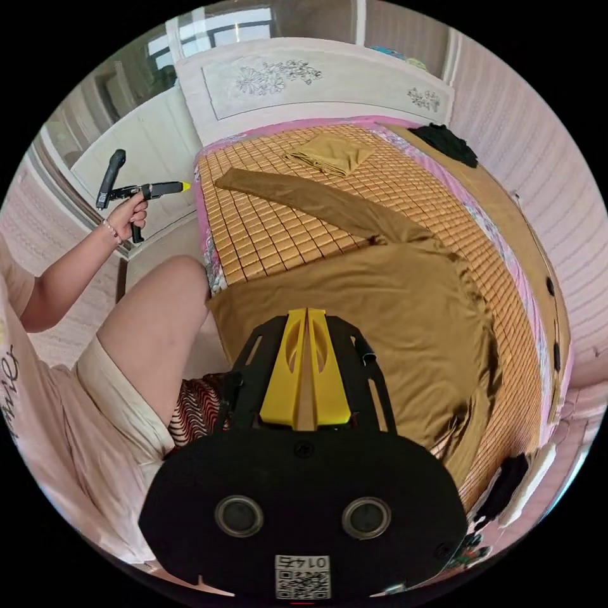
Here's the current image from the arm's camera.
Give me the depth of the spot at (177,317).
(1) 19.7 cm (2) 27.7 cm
2
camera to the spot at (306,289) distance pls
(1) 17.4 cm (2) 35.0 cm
2
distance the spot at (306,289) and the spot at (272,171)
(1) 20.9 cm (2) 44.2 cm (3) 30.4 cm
2
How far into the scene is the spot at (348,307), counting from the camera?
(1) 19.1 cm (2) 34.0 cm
2
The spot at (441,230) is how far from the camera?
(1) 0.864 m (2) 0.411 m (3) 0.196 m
2
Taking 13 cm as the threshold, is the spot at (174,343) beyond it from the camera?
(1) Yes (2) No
1
